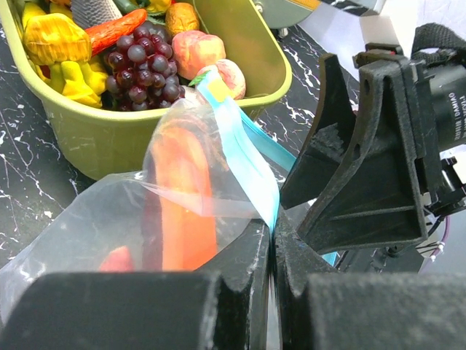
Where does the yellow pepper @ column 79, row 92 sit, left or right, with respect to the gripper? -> left
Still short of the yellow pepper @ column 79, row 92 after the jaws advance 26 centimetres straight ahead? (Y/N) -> N
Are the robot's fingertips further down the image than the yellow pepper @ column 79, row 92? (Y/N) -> Y
